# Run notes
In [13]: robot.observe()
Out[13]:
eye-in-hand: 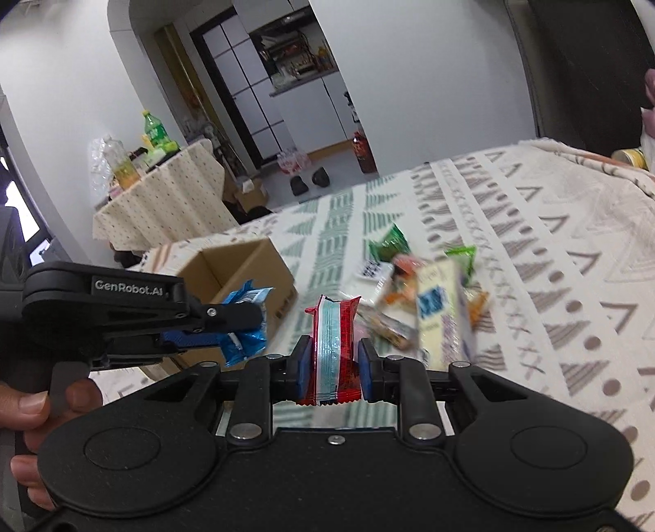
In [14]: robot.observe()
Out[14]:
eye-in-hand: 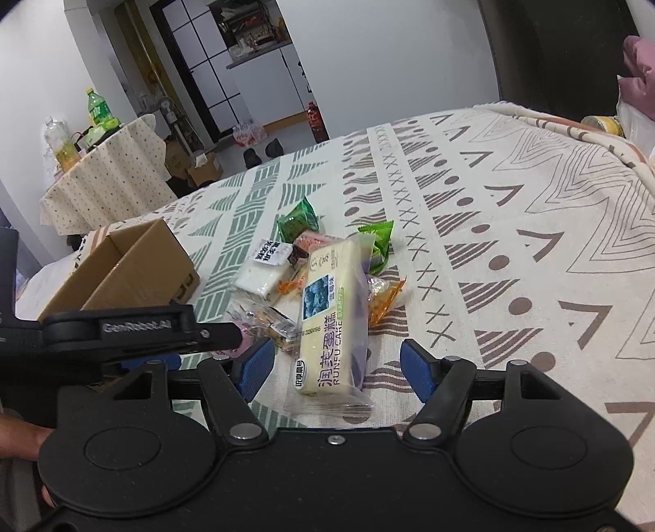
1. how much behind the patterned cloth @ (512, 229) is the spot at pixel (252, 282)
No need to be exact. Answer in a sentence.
The difference in camera distance, the spot at pixel (252, 282) minus the patterned cloth @ (512, 229), is 5 centimeters.
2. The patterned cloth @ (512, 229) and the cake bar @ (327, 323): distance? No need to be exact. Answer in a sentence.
The estimated distance from the cake bar @ (327, 323) to the patterned cloth @ (512, 229) is 18 centimeters.
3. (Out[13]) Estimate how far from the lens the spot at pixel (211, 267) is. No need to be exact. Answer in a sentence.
The spot at pixel (211, 267) has a depth from the camera of 46 centimeters.
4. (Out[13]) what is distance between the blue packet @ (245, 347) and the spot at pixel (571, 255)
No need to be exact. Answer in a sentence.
Measured point to point, the blue packet @ (245, 347) and the spot at pixel (571, 255) are 34 centimeters apart.
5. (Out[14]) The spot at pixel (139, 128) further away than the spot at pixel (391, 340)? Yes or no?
Yes
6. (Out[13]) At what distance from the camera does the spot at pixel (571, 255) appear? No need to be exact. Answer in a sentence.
The depth at the spot at pixel (571, 255) is 27 centimeters.
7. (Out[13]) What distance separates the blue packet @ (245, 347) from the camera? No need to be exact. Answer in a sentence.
In camera coordinates, the blue packet @ (245, 347) has a depth of 18 centimeters.
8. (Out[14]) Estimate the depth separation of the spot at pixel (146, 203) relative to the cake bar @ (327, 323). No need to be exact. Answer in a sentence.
The distance from the camera to the spot at pixel (146, 203) minus the distance to the cake bar @ (327, 323) comes out to 70 centimeters.
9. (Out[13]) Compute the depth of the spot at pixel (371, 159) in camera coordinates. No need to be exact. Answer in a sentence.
The distance from the camera to the spot at pixel (371, 159) is 190 centimeters.
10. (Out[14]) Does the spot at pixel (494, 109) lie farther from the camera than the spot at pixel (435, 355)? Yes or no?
Yes
